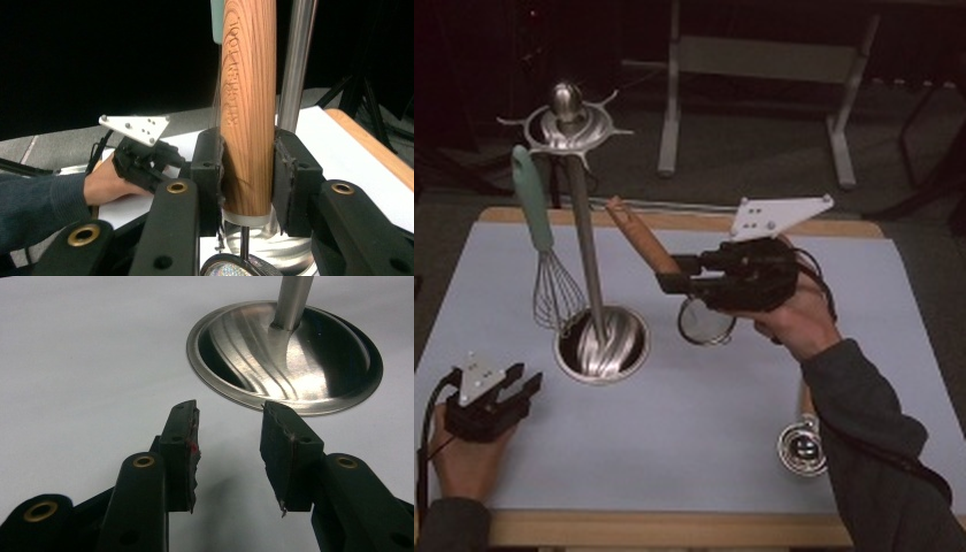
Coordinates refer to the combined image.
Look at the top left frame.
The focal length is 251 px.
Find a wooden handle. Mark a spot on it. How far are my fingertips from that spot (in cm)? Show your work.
Where the fingertips would meet: at (240, 152), depth ≈ 11.2 cm
Wooden handle: at (247, 108), depth ≈ 9.3 cm
Forward = object depth - fingertip depth = 9.3 - 11.2 = -1.9 cm
Right of the fingertips ≈ 0.1 cm
Down from the fingertips ≈ -1.7 cm
Total distance = sqrt(forward^2 + right^2 + down^2) = sqrt((-1.9)^2 + 0.1^2 + (-1.7)^2) = 2.6 cm
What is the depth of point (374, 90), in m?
1.440
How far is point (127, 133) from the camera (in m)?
0.313
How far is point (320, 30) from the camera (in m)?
1.321
